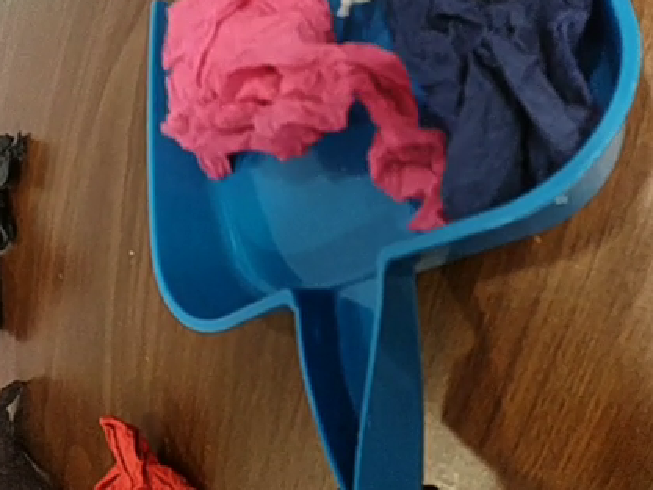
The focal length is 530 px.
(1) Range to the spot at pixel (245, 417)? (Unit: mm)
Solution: 149
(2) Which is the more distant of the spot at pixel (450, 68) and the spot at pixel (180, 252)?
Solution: spot at pixel (180, 252)
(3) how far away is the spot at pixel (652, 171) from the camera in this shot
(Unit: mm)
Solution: 91
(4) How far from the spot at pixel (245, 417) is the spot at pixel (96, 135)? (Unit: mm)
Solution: 117
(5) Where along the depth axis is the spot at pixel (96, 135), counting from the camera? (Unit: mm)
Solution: 186
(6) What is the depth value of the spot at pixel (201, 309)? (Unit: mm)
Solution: 116
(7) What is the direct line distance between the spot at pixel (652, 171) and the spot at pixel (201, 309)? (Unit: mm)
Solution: 101
